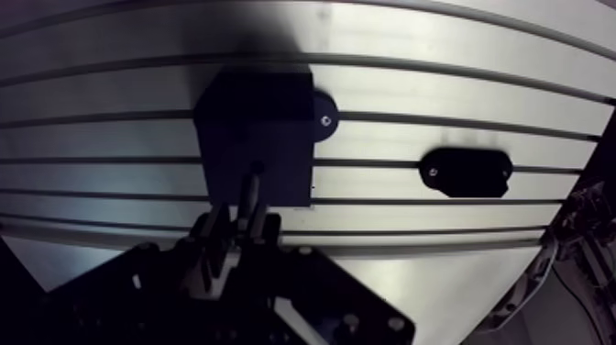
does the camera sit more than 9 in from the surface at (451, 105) yes
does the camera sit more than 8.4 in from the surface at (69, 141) yes
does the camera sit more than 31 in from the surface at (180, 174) no
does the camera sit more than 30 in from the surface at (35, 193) no
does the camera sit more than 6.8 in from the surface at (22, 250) yes
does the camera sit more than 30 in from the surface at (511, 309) no
